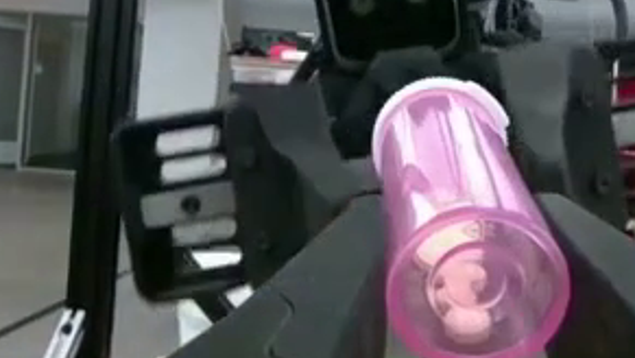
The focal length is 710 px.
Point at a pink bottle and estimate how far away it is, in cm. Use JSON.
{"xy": [478, 269], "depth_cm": 8.6}
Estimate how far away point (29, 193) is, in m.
5.17
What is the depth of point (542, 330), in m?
0.09
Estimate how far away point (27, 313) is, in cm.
326.8
